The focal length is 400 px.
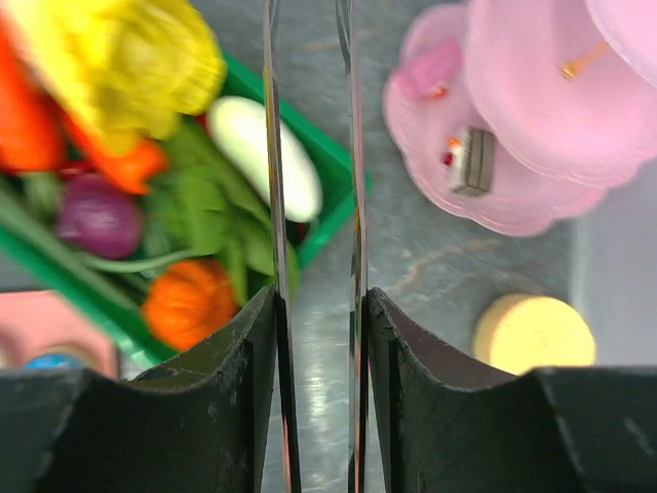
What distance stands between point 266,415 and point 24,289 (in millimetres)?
372

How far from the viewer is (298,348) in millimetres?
400

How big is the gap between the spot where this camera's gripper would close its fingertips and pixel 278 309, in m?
0.019

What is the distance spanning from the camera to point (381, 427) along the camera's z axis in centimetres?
10.8

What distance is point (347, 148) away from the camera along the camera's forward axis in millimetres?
419

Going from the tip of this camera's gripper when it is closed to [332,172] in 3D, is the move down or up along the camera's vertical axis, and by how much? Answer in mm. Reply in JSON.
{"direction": "up", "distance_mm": 89}

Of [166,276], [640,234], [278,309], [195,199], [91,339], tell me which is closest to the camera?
[278,309]

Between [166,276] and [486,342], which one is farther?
[486,342]

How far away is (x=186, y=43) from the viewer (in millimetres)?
323

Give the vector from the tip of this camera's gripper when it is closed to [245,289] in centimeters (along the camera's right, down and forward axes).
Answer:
(-6.5, 1.6, 18.3)

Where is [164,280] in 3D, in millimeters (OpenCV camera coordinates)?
(-130, 26, 322)

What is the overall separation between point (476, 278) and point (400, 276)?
83 millimetres

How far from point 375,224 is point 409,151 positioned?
82 millimetres

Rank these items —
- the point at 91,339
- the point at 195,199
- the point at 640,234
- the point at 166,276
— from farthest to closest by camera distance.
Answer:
the point at 640,234 → the point at 91,339 → the point at 166,276 → the point at 195,199

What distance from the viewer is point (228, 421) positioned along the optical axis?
6.9 cm

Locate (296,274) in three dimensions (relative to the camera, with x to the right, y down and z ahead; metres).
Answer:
(-0.025, 0.022, 0.330)

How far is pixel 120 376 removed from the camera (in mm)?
377

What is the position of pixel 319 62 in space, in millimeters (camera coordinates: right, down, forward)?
(-7, -196, 422)

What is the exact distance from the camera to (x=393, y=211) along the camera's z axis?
0.420 metres

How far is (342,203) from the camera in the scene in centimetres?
35.1

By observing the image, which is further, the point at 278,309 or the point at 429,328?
the point at 429,328

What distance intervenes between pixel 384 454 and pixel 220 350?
0.052 metres

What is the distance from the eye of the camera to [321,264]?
16.06 inches

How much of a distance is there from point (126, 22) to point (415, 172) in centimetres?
27.7

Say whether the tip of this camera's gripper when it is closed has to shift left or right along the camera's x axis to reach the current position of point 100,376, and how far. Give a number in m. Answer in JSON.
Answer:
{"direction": "left", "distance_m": 0.019}

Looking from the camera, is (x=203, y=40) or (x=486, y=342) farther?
(x=486, y=342)

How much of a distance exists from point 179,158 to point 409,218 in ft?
0.757
